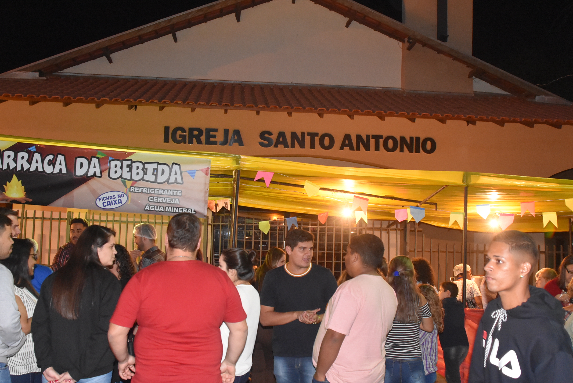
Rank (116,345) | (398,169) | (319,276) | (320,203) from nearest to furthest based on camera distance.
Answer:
(116,345), (319,276), (398,169), (320,203)

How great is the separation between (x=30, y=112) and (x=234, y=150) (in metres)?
3.83

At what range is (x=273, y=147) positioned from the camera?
404 inches

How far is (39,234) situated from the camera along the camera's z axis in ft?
37.9

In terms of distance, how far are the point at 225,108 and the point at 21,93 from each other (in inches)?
138

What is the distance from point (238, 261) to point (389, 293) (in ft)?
3.77

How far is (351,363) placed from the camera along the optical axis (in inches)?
147

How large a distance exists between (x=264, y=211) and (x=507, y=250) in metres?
10.6

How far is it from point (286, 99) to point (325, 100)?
0.75m

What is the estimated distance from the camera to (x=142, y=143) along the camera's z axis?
396 inches

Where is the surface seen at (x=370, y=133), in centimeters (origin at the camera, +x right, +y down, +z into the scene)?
(163, -113, 1049)

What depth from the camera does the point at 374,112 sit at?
9.47 m

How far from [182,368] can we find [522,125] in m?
9.49

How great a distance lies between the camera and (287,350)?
4.75 metres

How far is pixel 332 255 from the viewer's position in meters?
13.5

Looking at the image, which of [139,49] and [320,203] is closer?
[320,203]

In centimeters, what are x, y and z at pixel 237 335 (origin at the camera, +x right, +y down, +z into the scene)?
(-32, 92, 347)

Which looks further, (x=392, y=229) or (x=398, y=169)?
(x=392, y=229)

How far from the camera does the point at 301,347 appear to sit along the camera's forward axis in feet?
15.6

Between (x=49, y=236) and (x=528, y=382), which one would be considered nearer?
(x=528, y=382)

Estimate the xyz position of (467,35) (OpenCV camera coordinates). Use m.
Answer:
(4.44, -3.82, 13.26)

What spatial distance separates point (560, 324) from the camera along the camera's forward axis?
260 cm

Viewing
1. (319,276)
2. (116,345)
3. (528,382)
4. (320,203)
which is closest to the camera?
(528,382)
